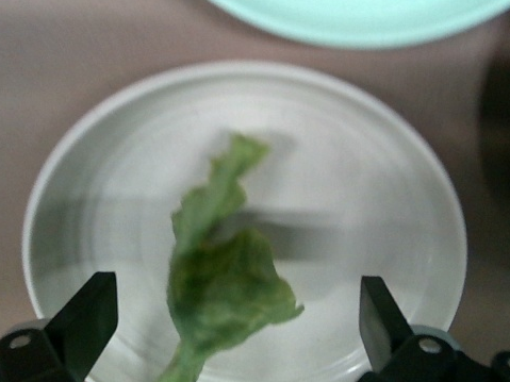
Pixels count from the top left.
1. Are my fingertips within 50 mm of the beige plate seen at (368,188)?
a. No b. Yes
a
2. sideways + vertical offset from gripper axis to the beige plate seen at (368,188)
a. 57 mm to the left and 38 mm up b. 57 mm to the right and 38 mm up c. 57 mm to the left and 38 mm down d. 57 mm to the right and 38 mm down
b
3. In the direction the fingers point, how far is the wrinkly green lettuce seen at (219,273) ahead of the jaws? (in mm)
7 mm
